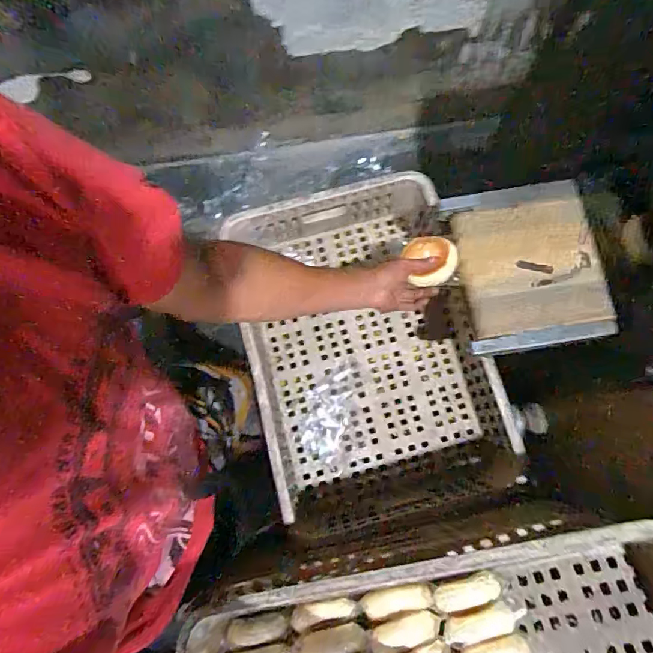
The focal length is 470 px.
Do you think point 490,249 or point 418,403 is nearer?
point 490,249

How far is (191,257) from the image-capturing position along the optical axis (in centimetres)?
58.7

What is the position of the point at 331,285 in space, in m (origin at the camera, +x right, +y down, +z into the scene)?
(0.007, -0.055, 0.626)

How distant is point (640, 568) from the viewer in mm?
593

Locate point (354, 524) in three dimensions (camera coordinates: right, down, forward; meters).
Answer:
(0.051, 0.365, 0.857)

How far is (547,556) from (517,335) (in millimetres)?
299

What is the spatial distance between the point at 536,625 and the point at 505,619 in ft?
0.271

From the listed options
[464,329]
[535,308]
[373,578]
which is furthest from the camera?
[464,329]

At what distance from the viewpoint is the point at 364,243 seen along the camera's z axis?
1.029 meters

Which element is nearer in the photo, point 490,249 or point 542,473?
point 490,249

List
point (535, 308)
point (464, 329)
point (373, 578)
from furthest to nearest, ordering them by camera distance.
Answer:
point (464, 329) > point (535, 308) > point (373, 578)

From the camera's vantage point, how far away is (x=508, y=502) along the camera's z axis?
836mm

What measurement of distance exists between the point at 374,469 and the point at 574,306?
0.469 m

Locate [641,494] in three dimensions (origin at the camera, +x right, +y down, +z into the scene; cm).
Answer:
(51.7, 27.6, 76.7)

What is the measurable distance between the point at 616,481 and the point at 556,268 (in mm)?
390

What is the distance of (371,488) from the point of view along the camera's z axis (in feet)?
2.937

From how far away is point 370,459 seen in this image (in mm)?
923

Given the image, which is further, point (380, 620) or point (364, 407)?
point (364, 407)

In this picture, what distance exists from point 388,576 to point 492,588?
135 mm

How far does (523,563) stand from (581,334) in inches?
12.99

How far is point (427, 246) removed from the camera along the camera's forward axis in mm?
736

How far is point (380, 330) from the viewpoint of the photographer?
0.990 metres

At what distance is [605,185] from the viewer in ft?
2.409
